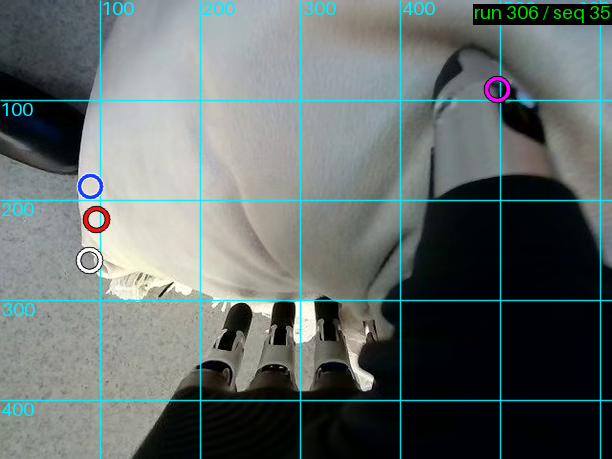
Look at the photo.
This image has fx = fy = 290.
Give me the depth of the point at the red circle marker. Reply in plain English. The distance from the camera to the point at the red circle marker is 19.8 cm.
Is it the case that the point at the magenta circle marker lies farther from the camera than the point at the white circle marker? no
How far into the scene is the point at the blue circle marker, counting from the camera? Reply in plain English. The point at the blue circle marker is at a depth of 19.1 cm.
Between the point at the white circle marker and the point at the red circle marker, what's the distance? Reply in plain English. The direct distance between the point at the white circle marker and the point at the red circle marker works out to 12.1 cm.
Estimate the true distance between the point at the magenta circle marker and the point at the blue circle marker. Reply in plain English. Straight-line distance, the point at the magenta circle marker to the point at the blue circle marker: 22.1 cm.
